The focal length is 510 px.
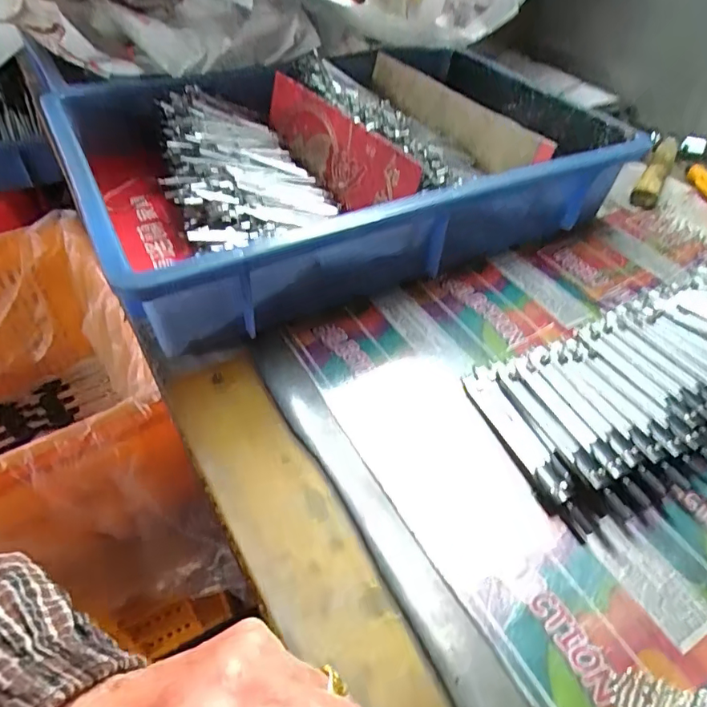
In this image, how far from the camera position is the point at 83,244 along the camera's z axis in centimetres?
61.5

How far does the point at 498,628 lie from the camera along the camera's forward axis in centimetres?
22.9

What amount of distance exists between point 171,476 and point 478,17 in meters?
0.55

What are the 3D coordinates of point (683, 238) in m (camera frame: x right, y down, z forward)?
(0.296, -0.103, 0.455)

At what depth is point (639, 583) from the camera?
24.9 centimetres

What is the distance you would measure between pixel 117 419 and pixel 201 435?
7.69 inches

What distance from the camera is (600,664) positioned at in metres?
0.22

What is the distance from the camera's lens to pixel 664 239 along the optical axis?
1.495 ft

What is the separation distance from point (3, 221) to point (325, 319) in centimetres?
65.9

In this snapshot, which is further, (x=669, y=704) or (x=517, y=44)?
(x=517, y=44)

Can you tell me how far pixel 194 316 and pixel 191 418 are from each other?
2.40 inches

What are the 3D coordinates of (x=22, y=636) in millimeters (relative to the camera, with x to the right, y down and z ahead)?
(-120, 103, 184)

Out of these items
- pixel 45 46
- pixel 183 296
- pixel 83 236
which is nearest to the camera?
pixel 183 296

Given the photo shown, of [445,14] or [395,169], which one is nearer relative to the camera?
[395,169]

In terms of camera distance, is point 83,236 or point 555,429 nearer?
point 555,429

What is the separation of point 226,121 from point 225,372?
25.4cm

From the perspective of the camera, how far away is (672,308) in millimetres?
366

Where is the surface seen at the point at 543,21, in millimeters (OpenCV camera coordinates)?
(245, -430, 658)

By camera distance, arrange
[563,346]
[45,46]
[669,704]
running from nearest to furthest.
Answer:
[669,704], [563,346], [45,46]

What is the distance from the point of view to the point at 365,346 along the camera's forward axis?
346mm

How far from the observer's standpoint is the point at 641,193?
0.47 metres

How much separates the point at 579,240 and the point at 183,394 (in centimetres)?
35.1

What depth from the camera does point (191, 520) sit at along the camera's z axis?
553 mm
